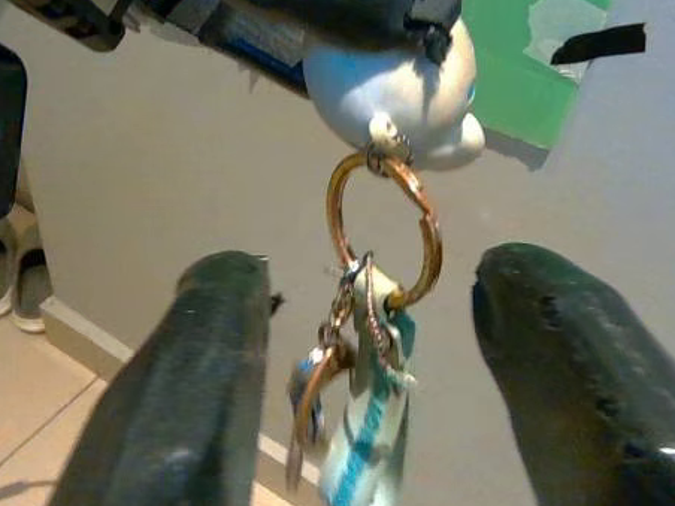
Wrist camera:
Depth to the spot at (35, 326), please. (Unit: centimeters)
Approx. 105.5 cm
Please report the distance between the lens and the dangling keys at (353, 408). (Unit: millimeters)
Approx. 113 mm
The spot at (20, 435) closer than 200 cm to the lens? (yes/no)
Yes
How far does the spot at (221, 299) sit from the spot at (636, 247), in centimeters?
Approx. 42.1 cm
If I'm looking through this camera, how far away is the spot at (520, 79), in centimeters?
Approx. 40.6 cm
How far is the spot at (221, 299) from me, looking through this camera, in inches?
Approx. 3.1 in
